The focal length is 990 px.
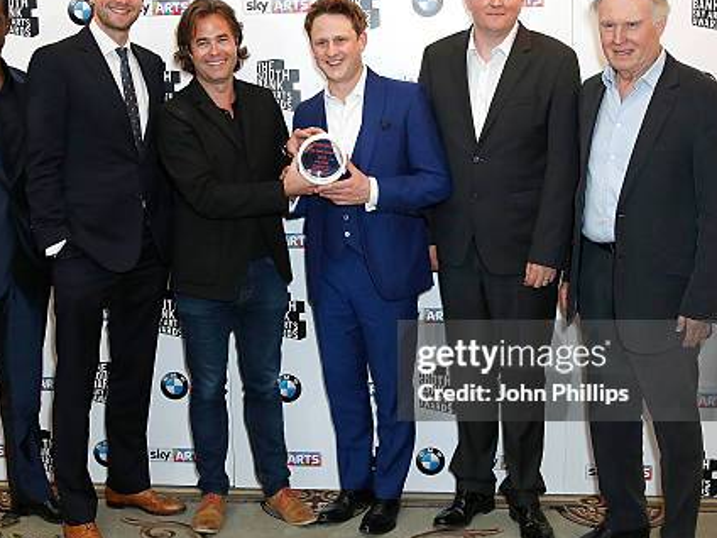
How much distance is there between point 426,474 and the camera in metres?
3.81

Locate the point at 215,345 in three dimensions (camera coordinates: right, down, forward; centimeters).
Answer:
(-46, 25, 321)

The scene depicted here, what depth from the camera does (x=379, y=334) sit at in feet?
10.4

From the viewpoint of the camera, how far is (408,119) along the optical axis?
10.0ft

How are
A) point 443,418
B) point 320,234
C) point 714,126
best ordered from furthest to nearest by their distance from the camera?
point 443,418 → point 320,234 → point 714,126

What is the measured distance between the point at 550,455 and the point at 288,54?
5.85 feet

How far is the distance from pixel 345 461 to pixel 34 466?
42.9 inches

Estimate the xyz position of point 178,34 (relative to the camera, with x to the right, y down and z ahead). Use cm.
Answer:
(-56, -73, 306)

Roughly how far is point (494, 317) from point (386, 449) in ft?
1.87

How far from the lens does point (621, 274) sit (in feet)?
9.35

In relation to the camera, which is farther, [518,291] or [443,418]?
[443,418]

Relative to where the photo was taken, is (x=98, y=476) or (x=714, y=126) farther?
(x=98, y=476)

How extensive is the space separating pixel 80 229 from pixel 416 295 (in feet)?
3.50

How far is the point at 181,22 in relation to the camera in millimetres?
3040

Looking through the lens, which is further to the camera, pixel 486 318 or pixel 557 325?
pixel 557 325

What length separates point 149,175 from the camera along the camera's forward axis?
3.09 metres

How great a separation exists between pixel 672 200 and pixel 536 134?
1.51 feet

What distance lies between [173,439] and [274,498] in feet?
2.05

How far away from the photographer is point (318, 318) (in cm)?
324

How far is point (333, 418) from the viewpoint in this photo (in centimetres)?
333

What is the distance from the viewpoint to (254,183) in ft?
10.1

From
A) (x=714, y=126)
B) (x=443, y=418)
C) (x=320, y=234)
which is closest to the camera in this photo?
(x=714, y=126)

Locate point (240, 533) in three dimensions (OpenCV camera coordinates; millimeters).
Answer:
(-395, 888, 3338)
